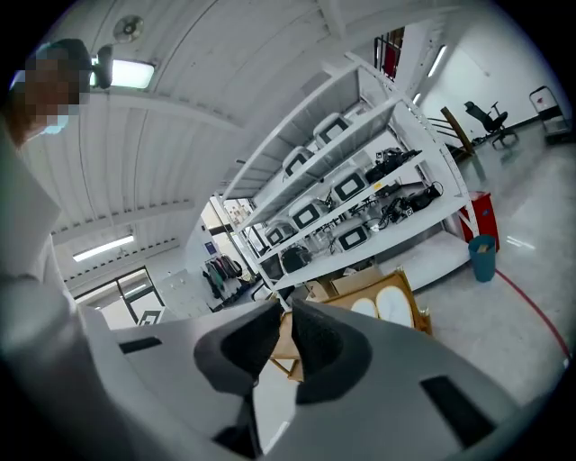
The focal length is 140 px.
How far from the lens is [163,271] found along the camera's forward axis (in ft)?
9.642

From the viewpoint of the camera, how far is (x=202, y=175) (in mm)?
2165

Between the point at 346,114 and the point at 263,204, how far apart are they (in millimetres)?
1397

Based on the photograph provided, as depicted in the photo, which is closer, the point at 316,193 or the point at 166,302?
the point at 316,193

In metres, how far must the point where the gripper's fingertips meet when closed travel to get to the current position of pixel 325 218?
0.983

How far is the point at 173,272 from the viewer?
10.293 ft

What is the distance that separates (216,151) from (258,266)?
1.956 m

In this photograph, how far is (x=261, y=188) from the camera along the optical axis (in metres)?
1.909

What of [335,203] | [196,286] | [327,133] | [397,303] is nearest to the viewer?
[397,303]

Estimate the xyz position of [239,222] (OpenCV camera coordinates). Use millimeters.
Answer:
(-535, -136, 1518)

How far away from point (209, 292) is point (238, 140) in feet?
13.215

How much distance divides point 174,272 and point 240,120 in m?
4.034

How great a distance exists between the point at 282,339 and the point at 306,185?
1.501 m

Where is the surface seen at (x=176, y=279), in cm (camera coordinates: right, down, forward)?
(-283.2, 116.2, 287.7)

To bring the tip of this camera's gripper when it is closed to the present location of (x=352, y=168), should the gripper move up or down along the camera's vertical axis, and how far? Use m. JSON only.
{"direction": "up", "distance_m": 0.594}

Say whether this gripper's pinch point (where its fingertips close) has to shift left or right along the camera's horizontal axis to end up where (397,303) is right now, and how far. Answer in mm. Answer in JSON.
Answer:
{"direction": "right", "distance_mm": 361}

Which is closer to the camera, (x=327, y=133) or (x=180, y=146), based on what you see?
(x=327, y=133)

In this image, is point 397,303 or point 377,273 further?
point 377,273

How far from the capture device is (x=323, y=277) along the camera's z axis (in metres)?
1.311

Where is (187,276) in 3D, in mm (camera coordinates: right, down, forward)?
(-2659, 1137, 3122)

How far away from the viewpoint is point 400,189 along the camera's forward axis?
12.619 feet

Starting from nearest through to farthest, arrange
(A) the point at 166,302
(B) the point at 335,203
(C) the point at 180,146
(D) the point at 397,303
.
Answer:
(D) the point at 397,303 → (B) the point at 335,203 → (C) the point at 180,146 → (A) the point at 166,302

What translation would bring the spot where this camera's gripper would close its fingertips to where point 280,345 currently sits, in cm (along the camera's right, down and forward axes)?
(-1.9, 43.3, 39.5)

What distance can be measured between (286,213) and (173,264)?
376.6cm

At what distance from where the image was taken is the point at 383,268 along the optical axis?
1289mm

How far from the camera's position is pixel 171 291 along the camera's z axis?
2642mm

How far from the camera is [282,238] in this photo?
1513 millimetres
